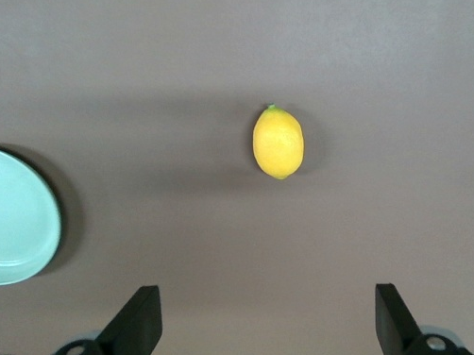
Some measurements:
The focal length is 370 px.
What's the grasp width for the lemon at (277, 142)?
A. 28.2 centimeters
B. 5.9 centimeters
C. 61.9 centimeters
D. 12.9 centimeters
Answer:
B. 5.9 centimeters
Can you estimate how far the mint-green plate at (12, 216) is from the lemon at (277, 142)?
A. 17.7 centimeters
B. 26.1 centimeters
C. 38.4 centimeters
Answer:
C. 38.4 centimeters
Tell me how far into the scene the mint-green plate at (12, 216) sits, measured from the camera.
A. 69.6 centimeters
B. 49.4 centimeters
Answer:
B. 49.4 centimeters
